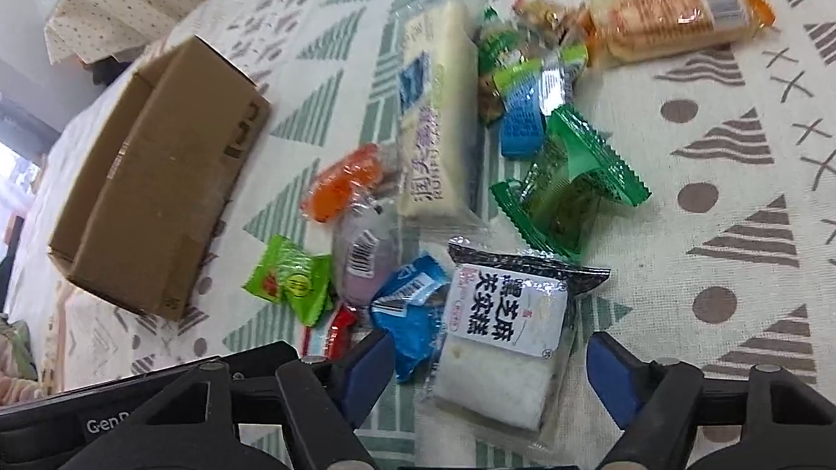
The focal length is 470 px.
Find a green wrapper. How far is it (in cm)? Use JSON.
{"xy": [574, 171], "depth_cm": 17.1}
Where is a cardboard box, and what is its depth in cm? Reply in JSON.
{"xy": [168, 156], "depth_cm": 27.0}
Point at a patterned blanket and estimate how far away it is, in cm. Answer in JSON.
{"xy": [804, 233], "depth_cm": 15.3}
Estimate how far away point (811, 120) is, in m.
0.166
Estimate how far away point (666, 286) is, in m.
0.171
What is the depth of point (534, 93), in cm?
20.2
